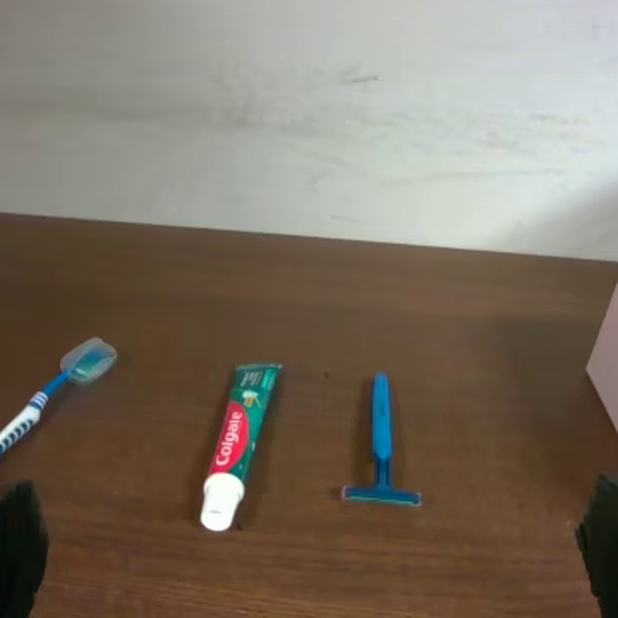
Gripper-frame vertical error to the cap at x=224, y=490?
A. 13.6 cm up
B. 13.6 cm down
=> B
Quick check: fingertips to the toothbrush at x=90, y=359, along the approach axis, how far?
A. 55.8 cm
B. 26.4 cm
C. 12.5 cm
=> B
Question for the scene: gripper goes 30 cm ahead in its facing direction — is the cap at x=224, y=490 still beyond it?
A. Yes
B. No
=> B
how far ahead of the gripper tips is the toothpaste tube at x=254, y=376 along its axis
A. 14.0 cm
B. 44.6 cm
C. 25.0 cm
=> C
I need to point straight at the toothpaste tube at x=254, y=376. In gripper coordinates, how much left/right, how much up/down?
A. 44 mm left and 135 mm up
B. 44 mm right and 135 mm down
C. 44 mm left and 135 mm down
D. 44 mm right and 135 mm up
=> C
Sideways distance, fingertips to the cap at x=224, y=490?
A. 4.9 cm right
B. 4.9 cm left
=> B
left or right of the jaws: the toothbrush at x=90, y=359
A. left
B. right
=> A
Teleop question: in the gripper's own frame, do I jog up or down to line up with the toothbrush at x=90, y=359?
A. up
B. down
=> B
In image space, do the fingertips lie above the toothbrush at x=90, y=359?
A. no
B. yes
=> A
